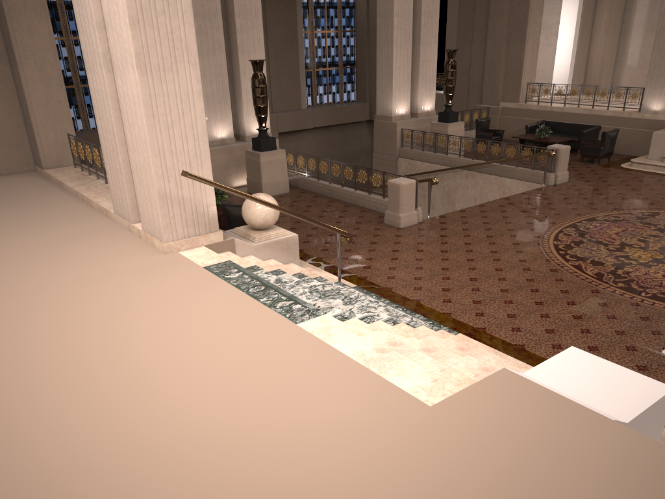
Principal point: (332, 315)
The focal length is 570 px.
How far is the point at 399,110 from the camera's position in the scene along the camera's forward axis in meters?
16.4

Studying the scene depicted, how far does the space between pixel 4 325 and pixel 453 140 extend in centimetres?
1247

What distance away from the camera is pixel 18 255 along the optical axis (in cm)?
672

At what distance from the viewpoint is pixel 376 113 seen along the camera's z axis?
55.0 feet

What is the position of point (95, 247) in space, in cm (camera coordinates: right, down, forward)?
(-285, -82, 690)

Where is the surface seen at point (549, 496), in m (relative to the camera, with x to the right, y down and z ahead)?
(1.14, 0.95, 2.99)

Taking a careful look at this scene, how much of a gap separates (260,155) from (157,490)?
10.3 m

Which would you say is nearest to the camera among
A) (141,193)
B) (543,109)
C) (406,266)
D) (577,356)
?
(577,356)

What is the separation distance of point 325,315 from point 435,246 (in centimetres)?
492

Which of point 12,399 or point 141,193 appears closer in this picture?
point 12,399

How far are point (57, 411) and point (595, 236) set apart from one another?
887 centimetres

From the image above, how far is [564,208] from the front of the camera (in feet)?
36.9

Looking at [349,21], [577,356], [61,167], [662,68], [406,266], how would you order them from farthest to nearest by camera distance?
[349,21] → [662,68] → [61,167] → [406,266] → [577,356]

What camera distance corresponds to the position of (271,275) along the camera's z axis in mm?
6289

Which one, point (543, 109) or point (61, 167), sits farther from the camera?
point (543, 109)

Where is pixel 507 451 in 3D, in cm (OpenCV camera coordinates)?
(101, 79, 332)

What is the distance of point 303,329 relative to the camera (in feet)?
15.7

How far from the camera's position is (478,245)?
947 centimetres

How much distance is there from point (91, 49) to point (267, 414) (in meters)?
5.32

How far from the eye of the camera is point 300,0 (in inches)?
814

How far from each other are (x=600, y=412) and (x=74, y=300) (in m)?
4.63

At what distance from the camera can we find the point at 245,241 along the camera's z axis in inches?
285

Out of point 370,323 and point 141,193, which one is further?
point 141,193
